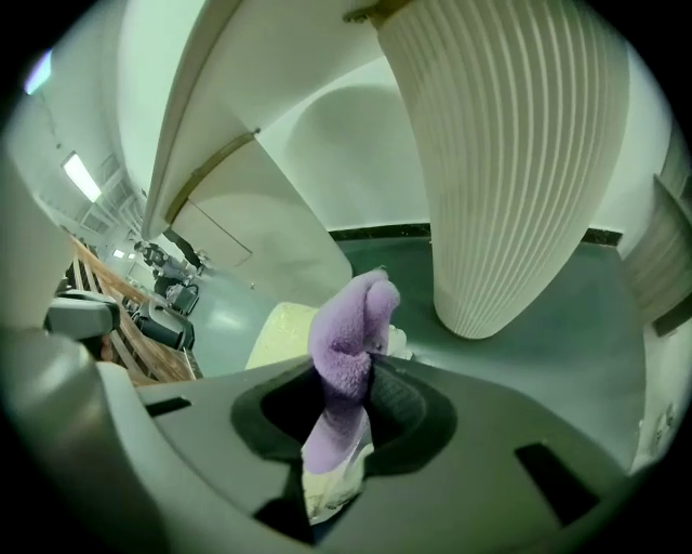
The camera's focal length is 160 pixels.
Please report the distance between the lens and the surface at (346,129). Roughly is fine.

About 46 cm

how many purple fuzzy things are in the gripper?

there's one purple fuzzy thing in the gripper.

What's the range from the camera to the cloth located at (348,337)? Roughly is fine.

About 9 cm

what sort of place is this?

indoors, in a room with a smooth greenish floor

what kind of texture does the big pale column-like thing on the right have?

it has ridges running along its length.

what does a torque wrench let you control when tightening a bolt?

how much turning force you apply

